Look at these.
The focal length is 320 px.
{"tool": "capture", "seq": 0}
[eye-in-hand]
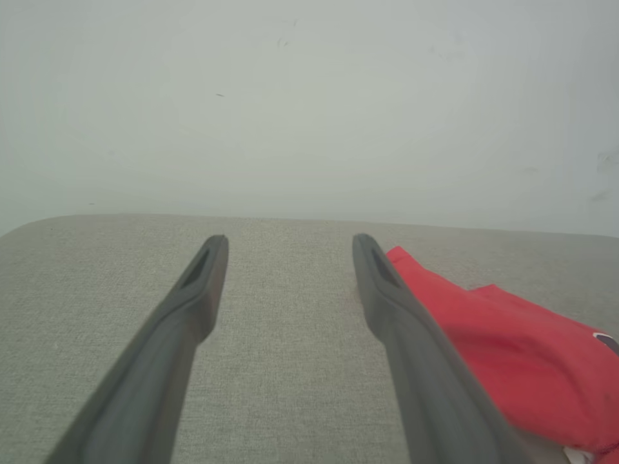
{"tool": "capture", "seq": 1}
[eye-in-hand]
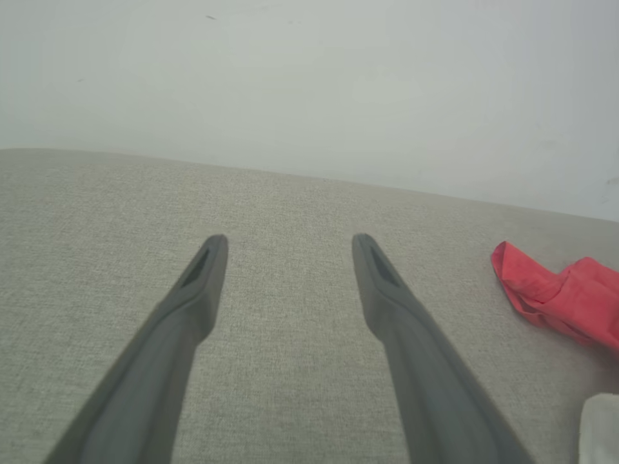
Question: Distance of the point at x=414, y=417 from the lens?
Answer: 2.4 inches

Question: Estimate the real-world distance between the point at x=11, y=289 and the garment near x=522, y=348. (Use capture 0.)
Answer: 18.8 inches

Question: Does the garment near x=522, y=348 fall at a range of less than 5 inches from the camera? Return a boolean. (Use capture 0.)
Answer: false

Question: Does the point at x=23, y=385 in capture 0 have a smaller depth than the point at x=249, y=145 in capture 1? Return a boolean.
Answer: true

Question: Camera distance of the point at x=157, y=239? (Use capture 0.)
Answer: 16.4 inches

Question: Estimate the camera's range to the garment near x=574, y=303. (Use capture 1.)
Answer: 9.8 inches

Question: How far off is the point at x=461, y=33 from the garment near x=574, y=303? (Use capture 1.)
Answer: 17.5 inches

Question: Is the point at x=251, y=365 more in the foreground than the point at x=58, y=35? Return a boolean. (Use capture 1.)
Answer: true

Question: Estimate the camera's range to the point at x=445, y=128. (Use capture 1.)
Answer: 22.7 inches

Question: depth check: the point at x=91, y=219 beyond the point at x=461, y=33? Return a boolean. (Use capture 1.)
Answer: false

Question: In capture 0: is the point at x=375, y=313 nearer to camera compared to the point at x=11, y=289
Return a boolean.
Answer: true

